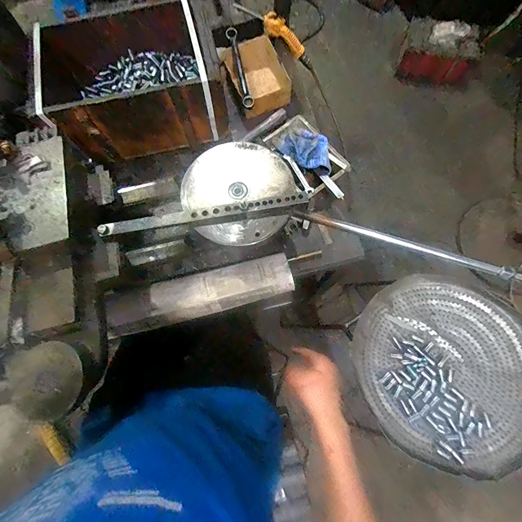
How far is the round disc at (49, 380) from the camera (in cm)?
35.8
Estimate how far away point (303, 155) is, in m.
0.566
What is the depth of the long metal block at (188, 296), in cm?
53.2
